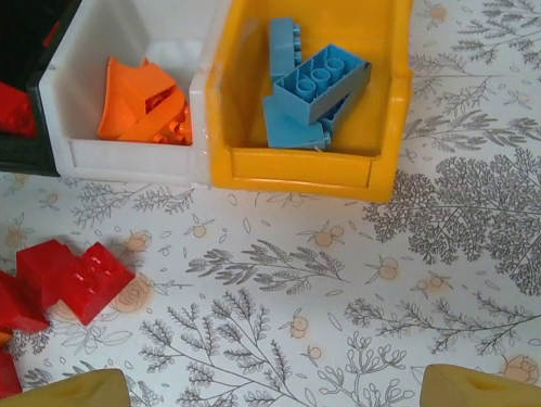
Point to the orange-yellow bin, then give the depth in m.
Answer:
(299, 165), 0.274 m

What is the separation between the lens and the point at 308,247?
290 mm

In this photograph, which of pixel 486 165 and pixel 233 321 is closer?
pixel 233 321

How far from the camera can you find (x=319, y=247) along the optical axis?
0.289 m

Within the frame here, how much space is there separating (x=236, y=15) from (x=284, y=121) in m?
0.078

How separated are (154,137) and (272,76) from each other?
0.099 meters

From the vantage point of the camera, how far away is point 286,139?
0.293 m

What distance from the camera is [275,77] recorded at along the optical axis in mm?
320

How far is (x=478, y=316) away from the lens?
0.830ft

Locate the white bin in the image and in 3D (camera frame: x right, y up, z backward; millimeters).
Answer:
(127, 161), at (-101, 29, -299)

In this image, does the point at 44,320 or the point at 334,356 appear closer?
the point at 334,356

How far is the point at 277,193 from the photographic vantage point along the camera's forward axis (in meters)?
0.315

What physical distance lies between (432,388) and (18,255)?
0.287 m

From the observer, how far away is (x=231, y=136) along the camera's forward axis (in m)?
0.290

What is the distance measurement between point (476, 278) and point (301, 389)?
0.424 feet

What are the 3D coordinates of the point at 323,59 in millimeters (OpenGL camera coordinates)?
(38, 103, -309)

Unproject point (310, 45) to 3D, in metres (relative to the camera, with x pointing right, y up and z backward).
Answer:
(0.034, 0.135, -0.368)

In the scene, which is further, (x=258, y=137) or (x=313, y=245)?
(x=258, y=137)

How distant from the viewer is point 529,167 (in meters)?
0.296
